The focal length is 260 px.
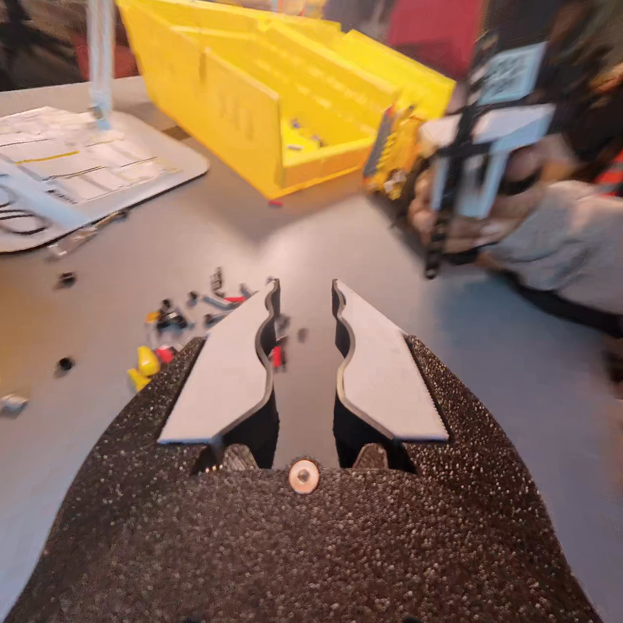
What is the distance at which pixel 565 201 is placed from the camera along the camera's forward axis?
252 mm

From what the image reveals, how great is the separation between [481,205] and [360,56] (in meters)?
0.573

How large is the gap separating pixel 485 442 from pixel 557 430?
0.247m

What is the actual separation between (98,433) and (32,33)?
2789 mm

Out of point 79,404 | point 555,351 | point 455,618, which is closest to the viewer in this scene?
point 455,618

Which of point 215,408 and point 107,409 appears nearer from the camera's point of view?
point 215,408

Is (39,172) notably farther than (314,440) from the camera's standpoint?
Yes

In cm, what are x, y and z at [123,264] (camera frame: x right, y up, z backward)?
(-15.3, 3.8, -21.3)

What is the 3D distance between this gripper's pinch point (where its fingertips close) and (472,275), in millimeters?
269

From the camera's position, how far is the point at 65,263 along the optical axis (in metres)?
0.201

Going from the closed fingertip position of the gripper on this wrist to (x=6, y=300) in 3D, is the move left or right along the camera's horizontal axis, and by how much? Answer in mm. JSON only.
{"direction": "left", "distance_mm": 204}

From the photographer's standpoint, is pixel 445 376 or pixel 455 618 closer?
pixel 455 618

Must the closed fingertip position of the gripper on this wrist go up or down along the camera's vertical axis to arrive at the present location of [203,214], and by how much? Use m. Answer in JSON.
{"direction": "up", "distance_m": 0.086}

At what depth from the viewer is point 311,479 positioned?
53mm

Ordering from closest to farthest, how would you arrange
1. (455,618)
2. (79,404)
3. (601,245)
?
(455,618)
(79,404)
(601,245)

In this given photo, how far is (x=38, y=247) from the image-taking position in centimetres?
20.3

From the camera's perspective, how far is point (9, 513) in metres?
0.121

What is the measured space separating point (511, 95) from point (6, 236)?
408mm

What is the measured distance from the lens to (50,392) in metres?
0.152

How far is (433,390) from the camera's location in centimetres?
7.5

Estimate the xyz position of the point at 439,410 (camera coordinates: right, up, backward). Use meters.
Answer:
(0.034, -0.026, -0.070)

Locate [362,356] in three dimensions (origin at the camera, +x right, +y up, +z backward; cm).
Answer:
(1.7, -1.5, -8.7)

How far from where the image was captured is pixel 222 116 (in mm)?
290

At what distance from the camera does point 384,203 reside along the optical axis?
1.236 ft

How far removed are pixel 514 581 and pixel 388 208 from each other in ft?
1.280

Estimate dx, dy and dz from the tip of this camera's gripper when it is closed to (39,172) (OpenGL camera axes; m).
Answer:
(-0.230, 0.103, -0.068)

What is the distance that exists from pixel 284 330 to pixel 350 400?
0.484 feet
